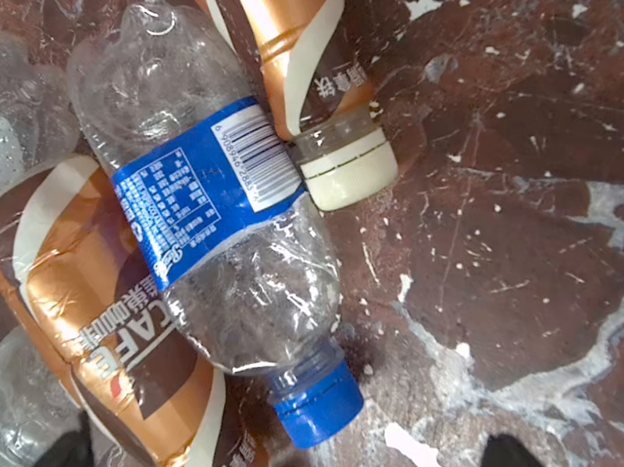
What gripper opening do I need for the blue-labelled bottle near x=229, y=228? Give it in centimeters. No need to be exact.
6 cm
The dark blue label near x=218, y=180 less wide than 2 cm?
No
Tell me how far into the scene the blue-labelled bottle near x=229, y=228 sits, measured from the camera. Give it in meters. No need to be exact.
0.19 m
